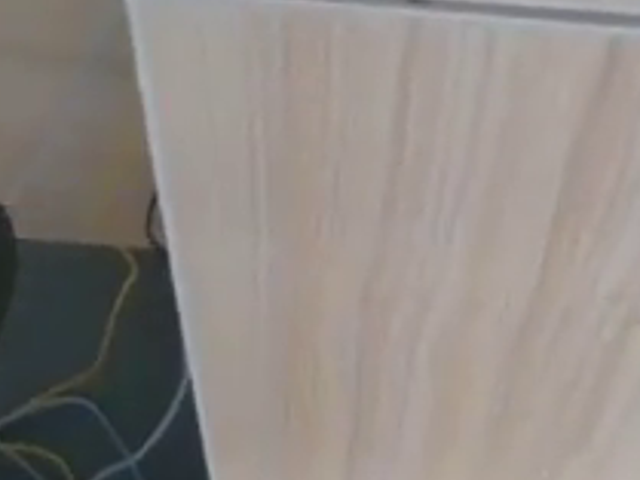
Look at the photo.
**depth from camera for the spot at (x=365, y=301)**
approx. 51 cm

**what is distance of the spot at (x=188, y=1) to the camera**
approx. 34 cm

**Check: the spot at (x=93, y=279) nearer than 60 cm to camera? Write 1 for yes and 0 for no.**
0

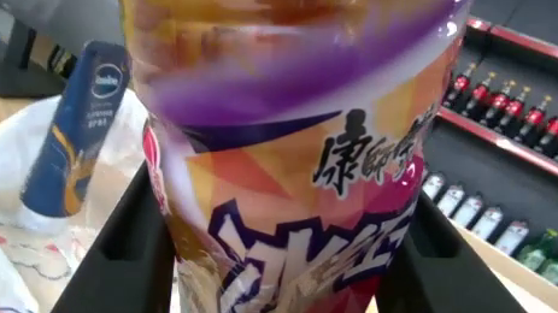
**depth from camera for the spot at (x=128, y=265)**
approx. 7 cm

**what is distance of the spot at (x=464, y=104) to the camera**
approx. 200 cm

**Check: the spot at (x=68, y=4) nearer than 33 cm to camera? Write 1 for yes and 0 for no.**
0

